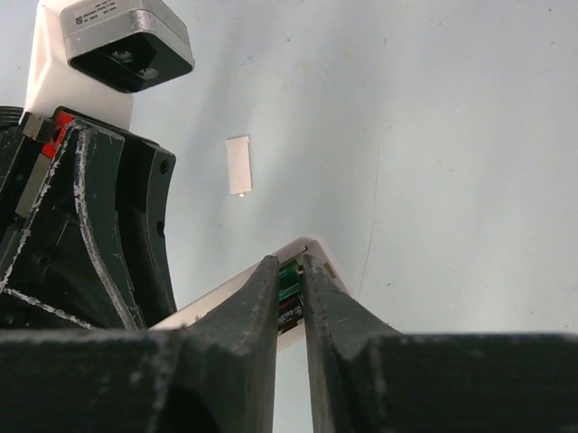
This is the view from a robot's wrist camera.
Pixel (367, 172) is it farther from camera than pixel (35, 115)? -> Yes
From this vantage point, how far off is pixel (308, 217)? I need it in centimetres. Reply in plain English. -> 38.8 cm from the camera.
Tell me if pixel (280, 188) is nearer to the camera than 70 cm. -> Yes
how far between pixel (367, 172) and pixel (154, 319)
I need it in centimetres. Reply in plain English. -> Best guess: 25.6 cm.
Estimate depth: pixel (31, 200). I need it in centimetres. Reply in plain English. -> Approximately 16.5 cm.
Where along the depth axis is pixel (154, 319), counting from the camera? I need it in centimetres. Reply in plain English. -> About 18.7 cm from the camera.
